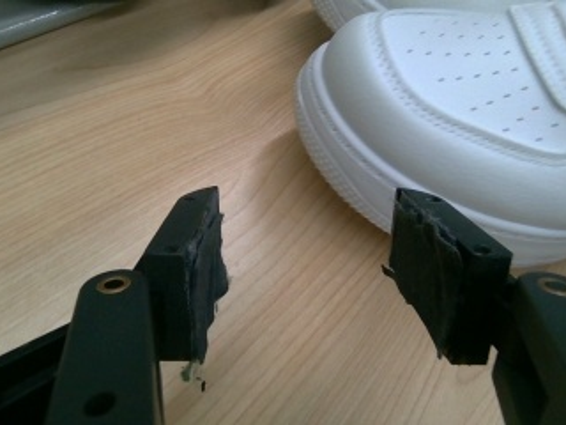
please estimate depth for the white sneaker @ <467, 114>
5.3 inches
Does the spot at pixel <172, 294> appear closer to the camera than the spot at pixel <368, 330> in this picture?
yes
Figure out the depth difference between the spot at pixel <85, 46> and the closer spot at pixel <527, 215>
1.9 inches
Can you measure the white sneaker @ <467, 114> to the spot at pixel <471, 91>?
0.4 inches
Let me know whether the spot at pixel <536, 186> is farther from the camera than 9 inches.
no
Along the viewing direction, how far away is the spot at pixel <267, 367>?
5.6 inches
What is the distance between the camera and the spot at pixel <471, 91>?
5.4 inches
